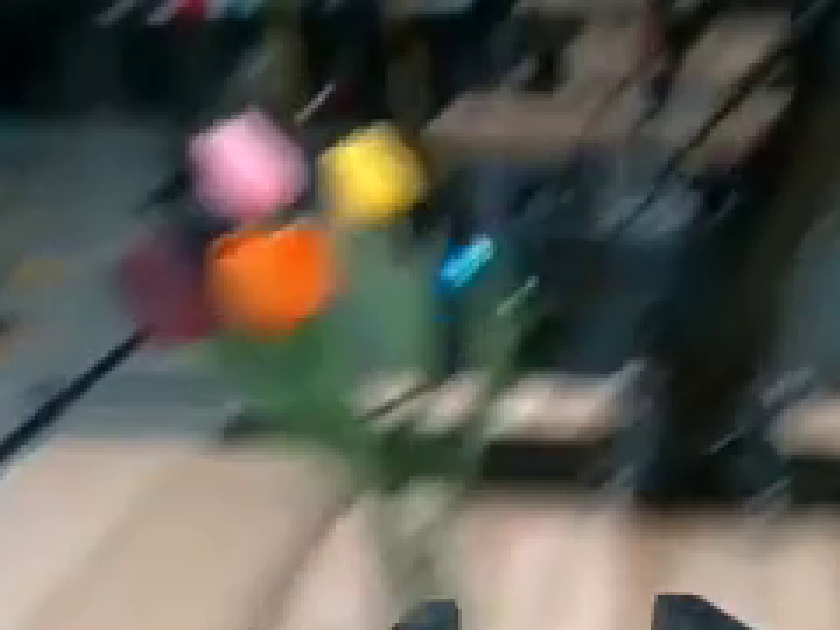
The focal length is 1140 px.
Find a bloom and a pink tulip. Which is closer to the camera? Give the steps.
Bloom: at (271, 267), depth ≈ 42.8 cm
Pink tulip: at (250, 162), depth ≈ 50.1 cm
Compare the depths: 42.8 < 50.1
Answer: bloom
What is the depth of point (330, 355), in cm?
47.7
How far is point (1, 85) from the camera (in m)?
4.865
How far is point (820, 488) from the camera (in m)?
0.796
